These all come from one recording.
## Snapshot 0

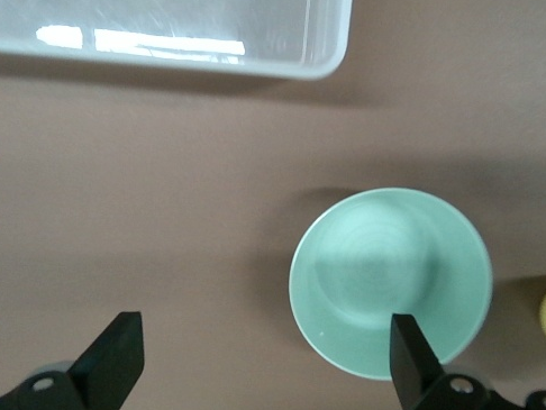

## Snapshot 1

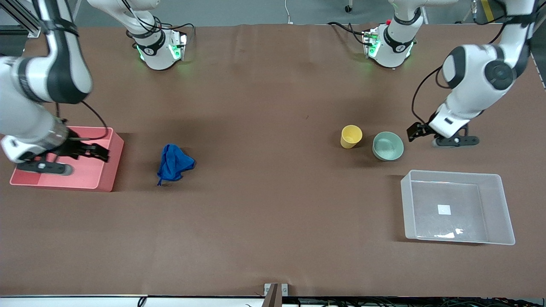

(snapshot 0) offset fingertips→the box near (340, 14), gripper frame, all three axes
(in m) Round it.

Right: 0.03 meters, up: 0.14 meters, forward: 0.07 meters

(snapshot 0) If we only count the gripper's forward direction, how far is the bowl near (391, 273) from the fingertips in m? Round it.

About 0.14 meters

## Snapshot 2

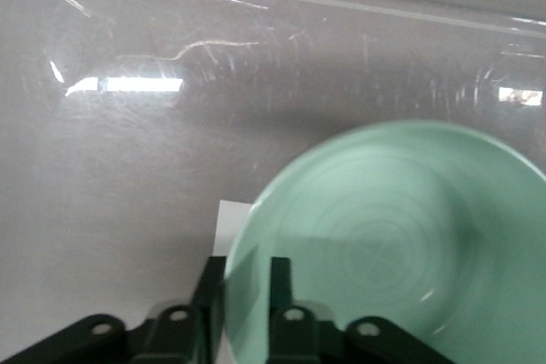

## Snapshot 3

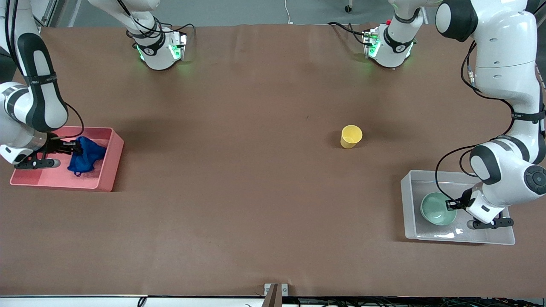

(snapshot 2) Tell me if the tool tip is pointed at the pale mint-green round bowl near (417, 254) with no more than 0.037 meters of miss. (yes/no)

No

